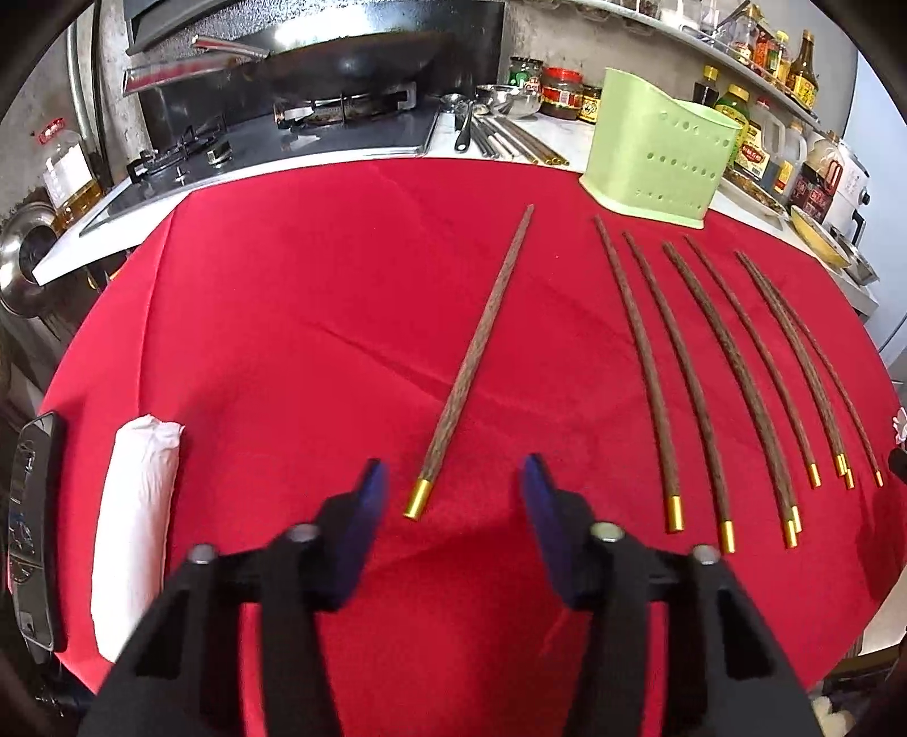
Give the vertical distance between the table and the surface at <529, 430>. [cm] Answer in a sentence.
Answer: Its height is 0.0 cm.
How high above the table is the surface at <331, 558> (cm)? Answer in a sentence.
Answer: Its height is 5.1 cm.
